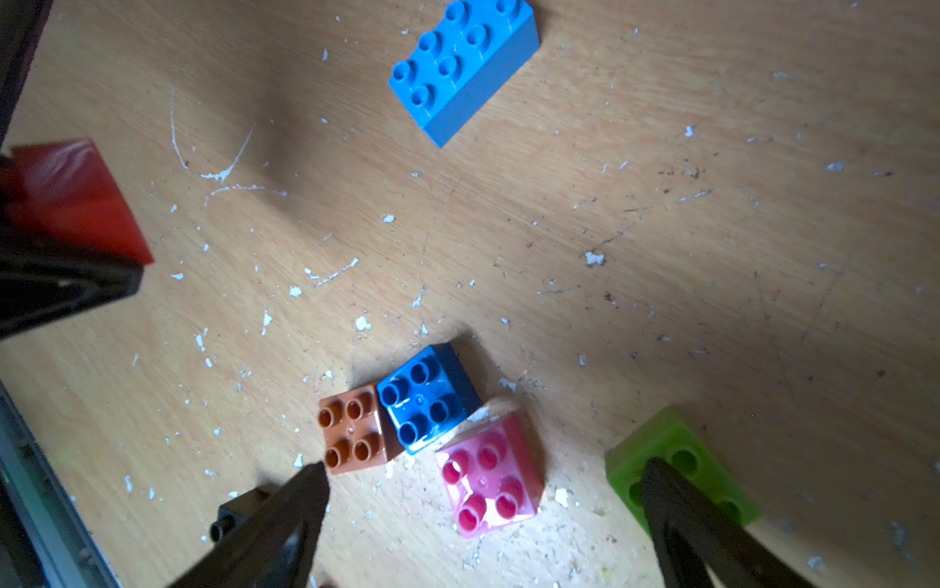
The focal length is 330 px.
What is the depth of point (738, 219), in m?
0.120
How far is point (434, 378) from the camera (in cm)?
13.4
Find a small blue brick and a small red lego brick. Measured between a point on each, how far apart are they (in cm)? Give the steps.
Small blue brick: at (481, 43), depth ≈ 13.7 cm
Small red lego brick: at (491, 476), depth ≈ 12.3 cm
Difference across the image ≈ 16.1 cm
Depth difference = 13.7 - 12.3 = 1.4 cm
Total distance = √(difference across the image² + depth difference²) = √(16.1² + 1.4²) = 16.2 cm
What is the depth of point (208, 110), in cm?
22.5
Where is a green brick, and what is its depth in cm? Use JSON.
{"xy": [664, 437], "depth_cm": 10.5}
